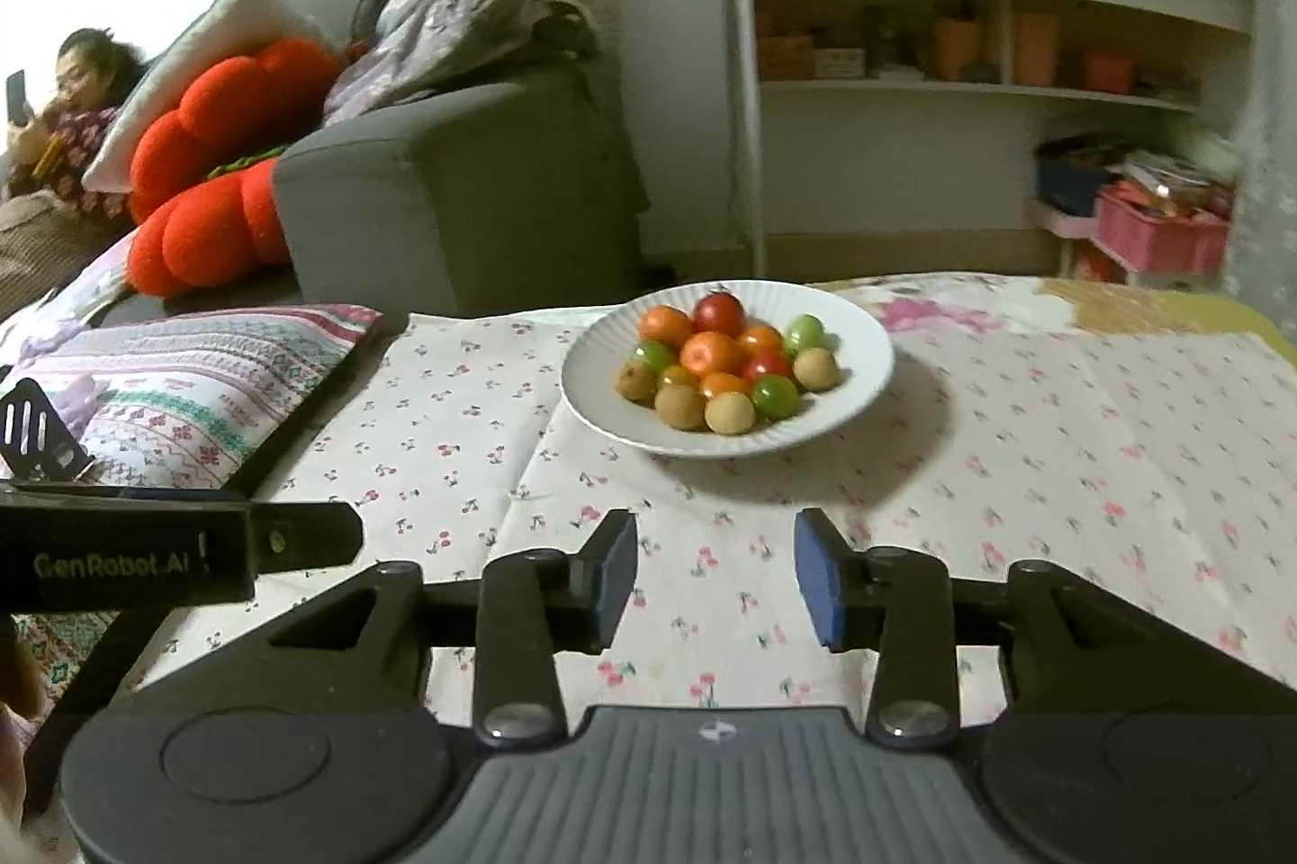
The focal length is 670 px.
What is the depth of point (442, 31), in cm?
67.3
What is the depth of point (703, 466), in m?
0.396
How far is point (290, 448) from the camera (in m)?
0.432
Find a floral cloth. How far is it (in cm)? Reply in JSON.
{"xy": [1177, 470], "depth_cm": 34.2}
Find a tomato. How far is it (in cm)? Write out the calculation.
Pixel: (707, 352)
Opposite edges: (680, 358), (740, 348)
Size in pixels = √((740 − 680)² + (358 − 348)²) = 61 px
True size ≈ 3.9 cm
Distance = focal length × true size / size in pixels = 670 × 3.9 / 61 = 42.8 cm
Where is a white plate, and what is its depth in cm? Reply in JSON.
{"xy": [867, 355], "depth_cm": 42.0}
